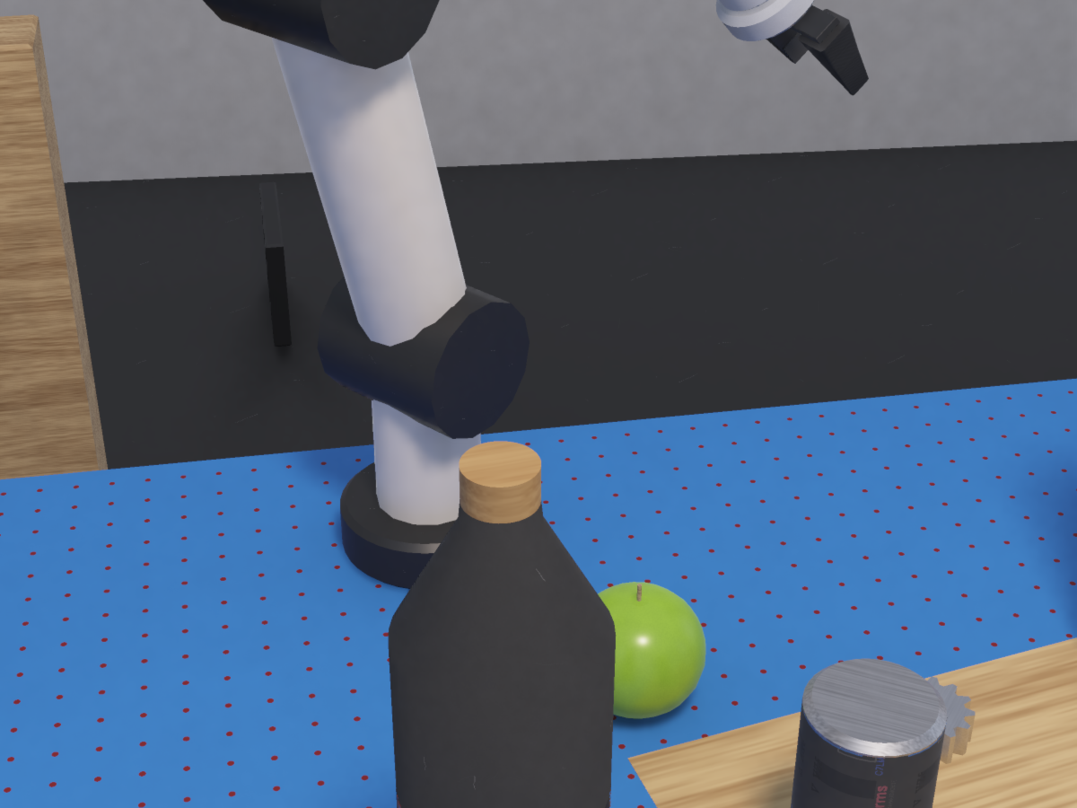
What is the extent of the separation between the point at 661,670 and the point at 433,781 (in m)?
0.286

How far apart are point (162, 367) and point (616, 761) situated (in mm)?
2242

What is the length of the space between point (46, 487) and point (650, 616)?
1.473 ft

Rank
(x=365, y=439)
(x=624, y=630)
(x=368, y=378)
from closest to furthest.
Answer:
(x=624, y=630), (x=368, y=378), (x=365, y=439)

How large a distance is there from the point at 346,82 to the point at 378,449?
263 millimetres

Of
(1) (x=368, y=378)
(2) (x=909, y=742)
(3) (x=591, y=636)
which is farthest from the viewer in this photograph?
(1) (x=368, y=378)

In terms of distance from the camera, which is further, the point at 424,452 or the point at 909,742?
the point at 424,452

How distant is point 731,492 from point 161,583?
0.372m

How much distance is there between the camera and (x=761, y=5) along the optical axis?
1231 millimetres

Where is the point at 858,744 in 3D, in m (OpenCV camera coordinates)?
(0.143, 0.153, 0.793)

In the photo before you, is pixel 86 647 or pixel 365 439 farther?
pixel 365 439

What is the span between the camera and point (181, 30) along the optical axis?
140.24 inches

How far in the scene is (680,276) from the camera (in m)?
3.359

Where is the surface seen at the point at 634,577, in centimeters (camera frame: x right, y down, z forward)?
(5.9, 10.7, 109.2)

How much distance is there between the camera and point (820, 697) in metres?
0.817

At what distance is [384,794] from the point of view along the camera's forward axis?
36.77 inches

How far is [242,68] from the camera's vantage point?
3.617 m

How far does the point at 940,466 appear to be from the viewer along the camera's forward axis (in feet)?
3.924

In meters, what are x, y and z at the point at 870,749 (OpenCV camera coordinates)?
(0.148, 0.154, 0.791)

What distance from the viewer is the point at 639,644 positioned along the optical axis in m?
0.943

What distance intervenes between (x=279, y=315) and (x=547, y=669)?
250.3cm

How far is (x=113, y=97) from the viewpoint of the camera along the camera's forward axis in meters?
3.621

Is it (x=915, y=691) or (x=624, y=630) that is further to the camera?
(x=624, y=630)
